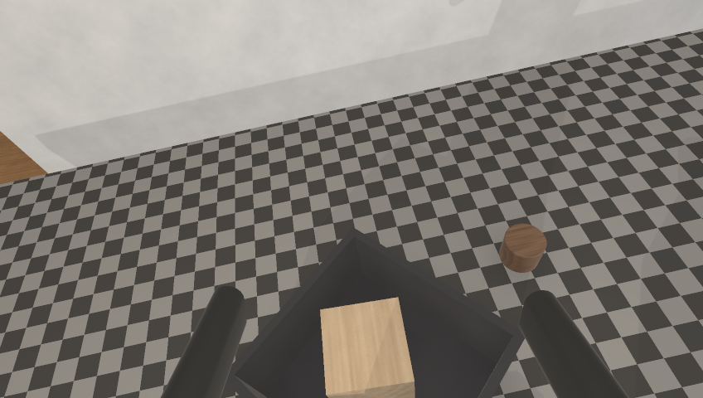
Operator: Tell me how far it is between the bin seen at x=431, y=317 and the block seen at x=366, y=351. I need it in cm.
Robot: Around 6.6 centimetres.
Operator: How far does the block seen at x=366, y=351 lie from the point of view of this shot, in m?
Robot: Around 0.221 metres.
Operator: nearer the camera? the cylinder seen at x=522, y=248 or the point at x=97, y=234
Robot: The cylinder seen at x=522, y=248.
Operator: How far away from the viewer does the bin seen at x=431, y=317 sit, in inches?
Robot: Around 10.6 inches.
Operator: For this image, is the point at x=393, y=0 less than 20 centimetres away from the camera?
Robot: Nope.
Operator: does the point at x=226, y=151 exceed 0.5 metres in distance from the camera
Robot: Nope.
